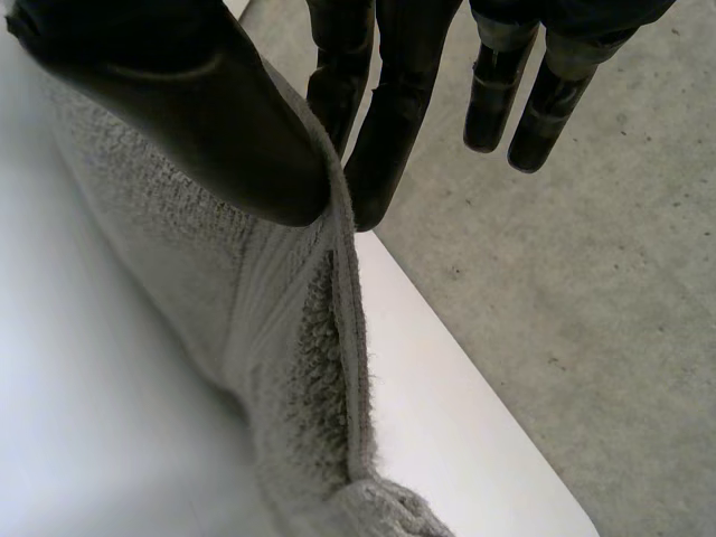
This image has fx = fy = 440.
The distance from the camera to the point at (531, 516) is 53.1 cm.
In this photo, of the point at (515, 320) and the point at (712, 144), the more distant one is the point at (515, 320).
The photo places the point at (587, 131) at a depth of 64.1 cm.
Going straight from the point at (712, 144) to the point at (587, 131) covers 14.8 cm.
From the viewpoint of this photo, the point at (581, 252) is 64.6 cm away.
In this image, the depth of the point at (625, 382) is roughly 61.5 cm.
